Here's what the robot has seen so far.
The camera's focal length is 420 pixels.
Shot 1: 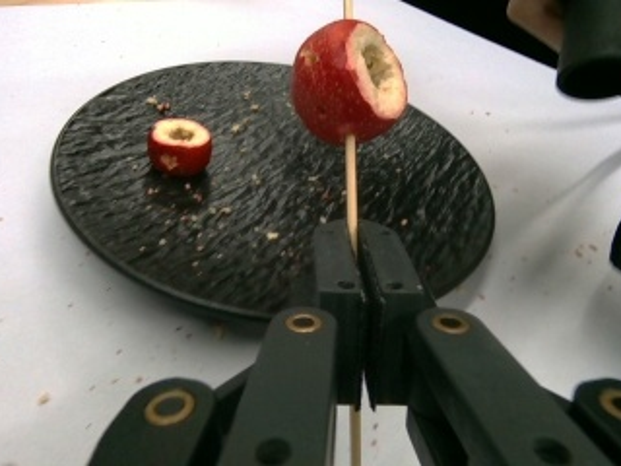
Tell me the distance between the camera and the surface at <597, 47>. 12.3 centimeters
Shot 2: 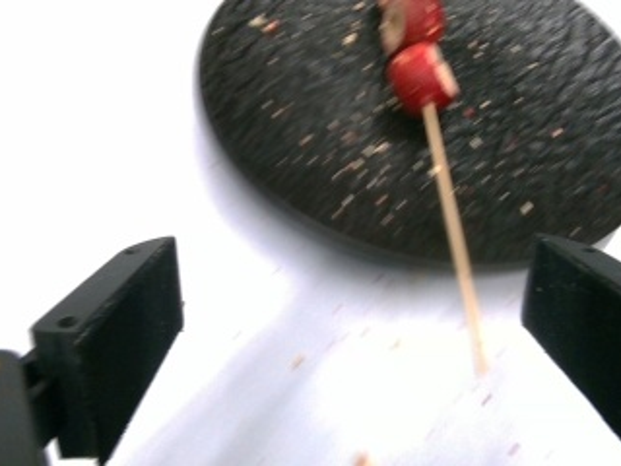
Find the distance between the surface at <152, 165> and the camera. 18.5 centimeters
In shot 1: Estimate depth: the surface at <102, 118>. 20.6 centimeters
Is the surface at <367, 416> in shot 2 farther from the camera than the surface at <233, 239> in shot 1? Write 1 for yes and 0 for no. 0
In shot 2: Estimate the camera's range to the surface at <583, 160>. 18.2 centimeters
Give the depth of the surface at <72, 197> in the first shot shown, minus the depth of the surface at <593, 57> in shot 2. -4.9 centimeters
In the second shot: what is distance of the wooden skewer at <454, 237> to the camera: 15.7 centimeters
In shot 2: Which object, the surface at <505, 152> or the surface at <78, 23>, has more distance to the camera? the surface at <78, 23>
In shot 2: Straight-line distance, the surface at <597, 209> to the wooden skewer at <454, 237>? 6.0 centimeters
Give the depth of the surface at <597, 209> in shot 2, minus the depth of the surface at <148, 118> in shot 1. -5.9 centimeters
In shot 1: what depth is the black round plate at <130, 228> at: 16.0 centimeters
